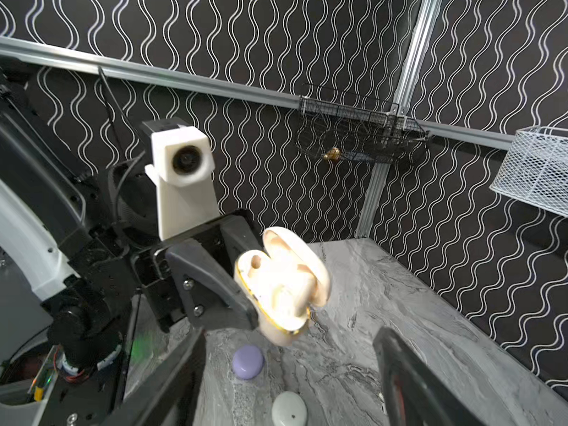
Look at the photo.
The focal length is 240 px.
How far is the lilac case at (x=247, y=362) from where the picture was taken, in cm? 38 cm
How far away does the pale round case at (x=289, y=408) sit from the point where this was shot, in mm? 335 mm
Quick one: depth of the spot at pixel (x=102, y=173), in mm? 239 mm
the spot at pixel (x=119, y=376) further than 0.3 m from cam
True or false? True
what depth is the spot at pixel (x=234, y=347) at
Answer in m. 0.43 m
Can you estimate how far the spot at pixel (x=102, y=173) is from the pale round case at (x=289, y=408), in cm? 36 cm
